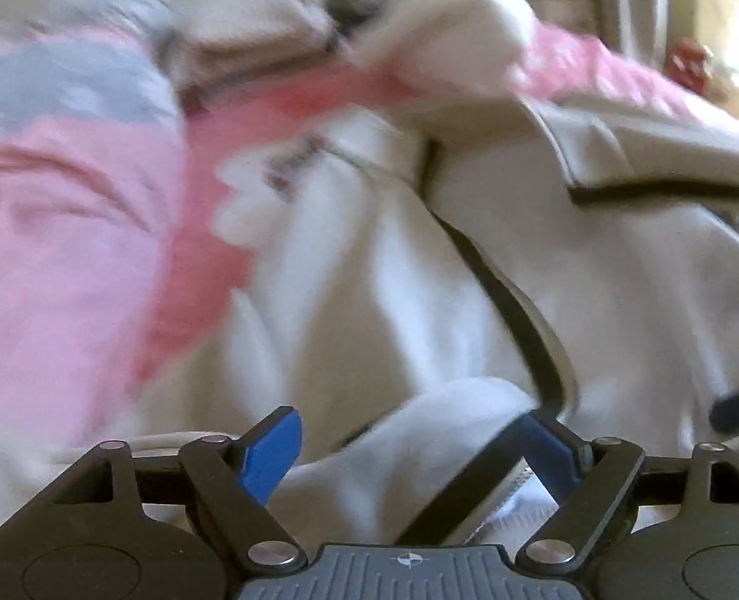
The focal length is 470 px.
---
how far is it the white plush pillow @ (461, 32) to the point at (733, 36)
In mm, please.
1826 mm
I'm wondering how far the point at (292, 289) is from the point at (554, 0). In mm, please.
1600 mm
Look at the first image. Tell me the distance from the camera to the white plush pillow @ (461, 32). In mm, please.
423 mm
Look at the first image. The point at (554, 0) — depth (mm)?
1298 mm
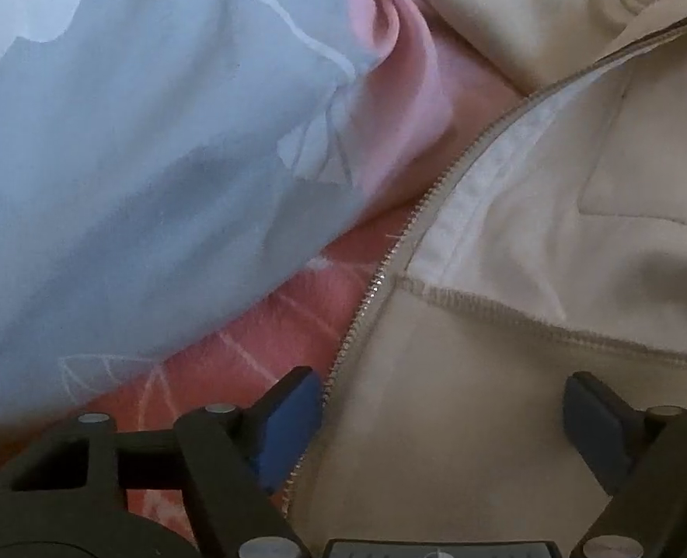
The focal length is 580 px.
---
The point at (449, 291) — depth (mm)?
183 mm
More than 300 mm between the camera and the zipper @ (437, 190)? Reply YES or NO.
NO
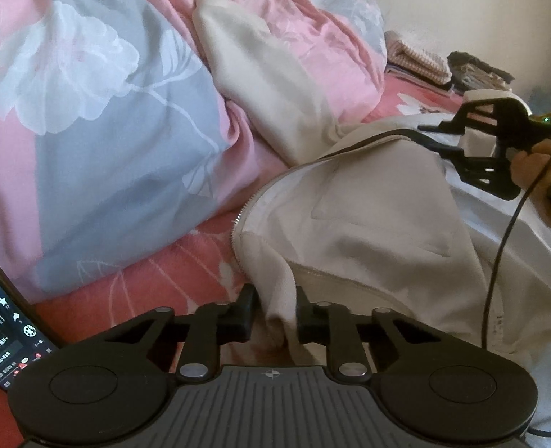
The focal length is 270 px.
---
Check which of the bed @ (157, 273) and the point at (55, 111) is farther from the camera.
the bed @ (157, 273)
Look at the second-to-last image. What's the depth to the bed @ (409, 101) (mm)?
184 mm
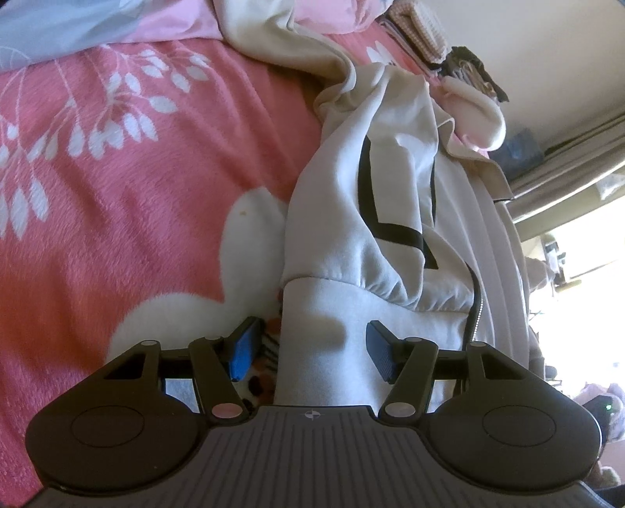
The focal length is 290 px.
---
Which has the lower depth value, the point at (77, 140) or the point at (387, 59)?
the point at (77, 140)
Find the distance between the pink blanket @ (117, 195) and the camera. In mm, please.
119 mm
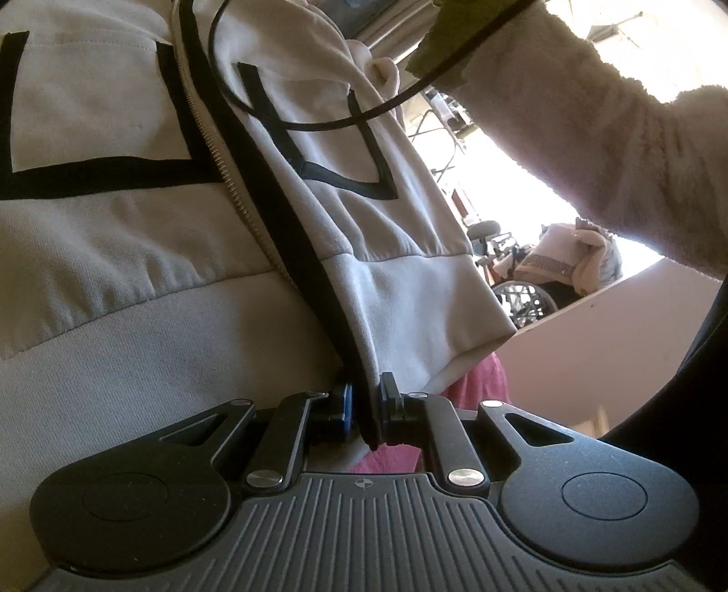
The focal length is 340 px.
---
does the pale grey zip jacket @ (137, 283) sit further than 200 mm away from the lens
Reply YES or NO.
NO
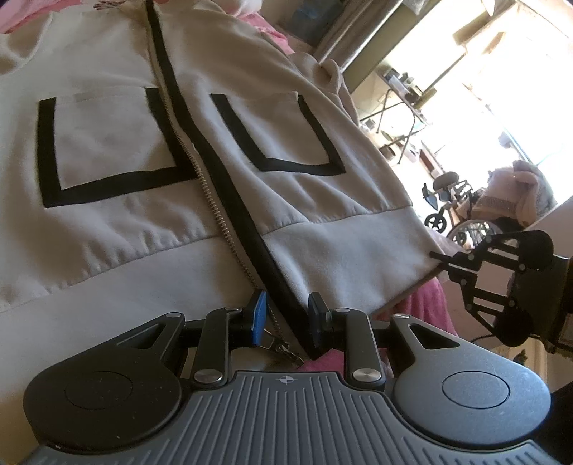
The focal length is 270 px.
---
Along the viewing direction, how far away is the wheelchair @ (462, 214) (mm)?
1507 mm
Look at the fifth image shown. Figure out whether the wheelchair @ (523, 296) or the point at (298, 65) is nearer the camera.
the point at (298, 65)
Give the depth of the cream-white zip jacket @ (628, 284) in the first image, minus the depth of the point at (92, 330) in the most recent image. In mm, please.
136 mm
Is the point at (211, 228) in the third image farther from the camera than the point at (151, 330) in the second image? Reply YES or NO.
YES
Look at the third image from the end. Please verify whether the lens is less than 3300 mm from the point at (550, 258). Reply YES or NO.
YES
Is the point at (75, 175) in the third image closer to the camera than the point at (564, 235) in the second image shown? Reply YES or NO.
YES
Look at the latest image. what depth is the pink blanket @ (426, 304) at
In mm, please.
314 mm
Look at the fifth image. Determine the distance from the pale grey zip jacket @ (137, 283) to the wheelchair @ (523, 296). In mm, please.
1839 mm
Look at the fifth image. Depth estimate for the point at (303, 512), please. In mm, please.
53 mm
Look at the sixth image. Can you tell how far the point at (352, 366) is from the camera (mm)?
67 mm
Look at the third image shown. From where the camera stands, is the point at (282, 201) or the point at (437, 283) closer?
the point at (437, 283)
